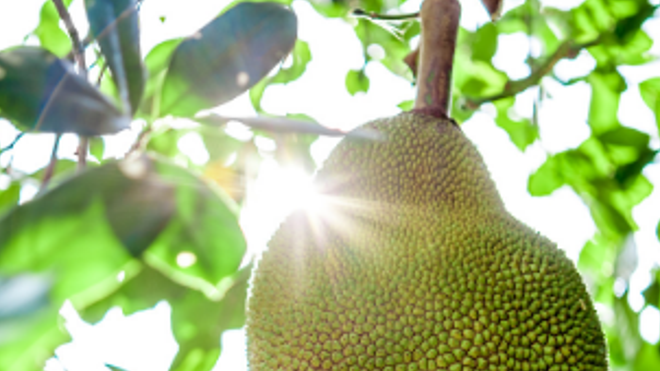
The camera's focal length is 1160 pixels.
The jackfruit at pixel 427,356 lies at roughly 0.972 metres from the camera.
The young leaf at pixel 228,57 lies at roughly 0.675 metres from the camera.
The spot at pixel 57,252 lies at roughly 0.499 metres from the camera.
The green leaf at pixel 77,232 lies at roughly 0.502 metres from the camera.
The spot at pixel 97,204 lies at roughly 0.506 metres from the camera.
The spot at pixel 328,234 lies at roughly 1.068 metres from the camera.
